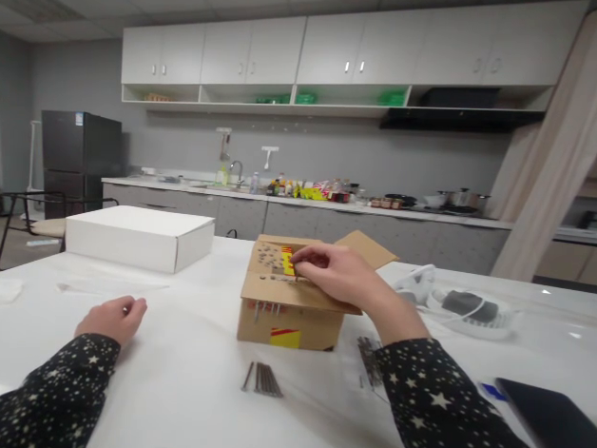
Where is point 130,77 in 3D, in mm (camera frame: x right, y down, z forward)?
(-1529, -1788, 2410)

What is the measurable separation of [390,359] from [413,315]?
58 mm

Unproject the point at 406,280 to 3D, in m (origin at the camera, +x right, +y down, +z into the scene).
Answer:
(0.238, 0.172, 0.773)

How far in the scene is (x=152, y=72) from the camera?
231.2 centimetres

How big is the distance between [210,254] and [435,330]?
626 millimetres

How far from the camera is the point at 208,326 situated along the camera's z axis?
0.488 metres

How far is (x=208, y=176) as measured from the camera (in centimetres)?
292.0

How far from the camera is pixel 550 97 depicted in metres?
2.181

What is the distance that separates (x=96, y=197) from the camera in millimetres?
2833

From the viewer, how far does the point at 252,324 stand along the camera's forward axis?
46.0cm

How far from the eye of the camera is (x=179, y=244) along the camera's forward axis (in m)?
0.680

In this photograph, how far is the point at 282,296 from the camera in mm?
391

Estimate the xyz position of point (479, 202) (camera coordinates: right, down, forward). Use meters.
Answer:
(1.405, -0.236, 2.757)

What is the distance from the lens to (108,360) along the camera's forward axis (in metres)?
0.330
